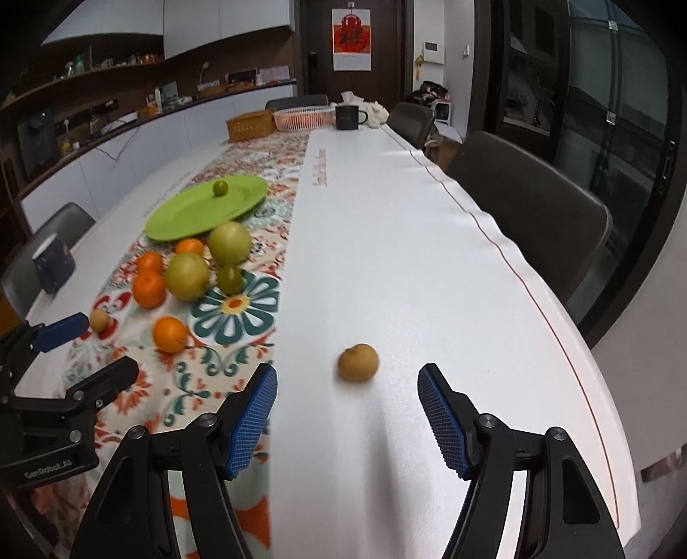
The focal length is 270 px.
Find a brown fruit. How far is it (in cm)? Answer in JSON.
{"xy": [357, 362], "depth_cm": 16.9}
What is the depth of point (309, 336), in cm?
21.0
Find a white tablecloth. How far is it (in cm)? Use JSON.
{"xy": [408, 241], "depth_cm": 30.3}
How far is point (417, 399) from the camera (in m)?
0.17
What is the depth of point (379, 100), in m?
1.92
